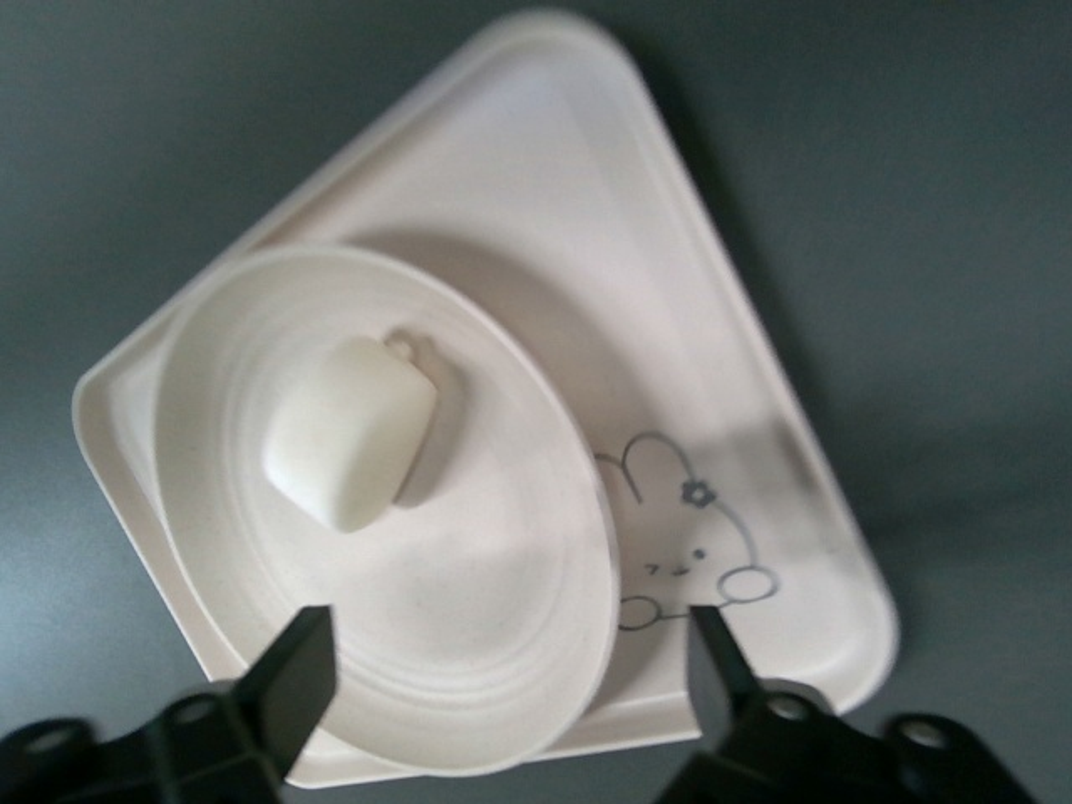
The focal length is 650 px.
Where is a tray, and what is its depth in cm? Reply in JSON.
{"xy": [563, 186], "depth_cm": 18.7}
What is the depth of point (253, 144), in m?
0.233
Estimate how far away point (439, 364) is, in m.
0.217
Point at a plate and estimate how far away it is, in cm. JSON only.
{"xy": [478, 645], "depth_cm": 24.0}
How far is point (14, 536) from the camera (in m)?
0.366
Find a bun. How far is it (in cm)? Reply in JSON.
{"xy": [347, 432], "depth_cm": 20.2}
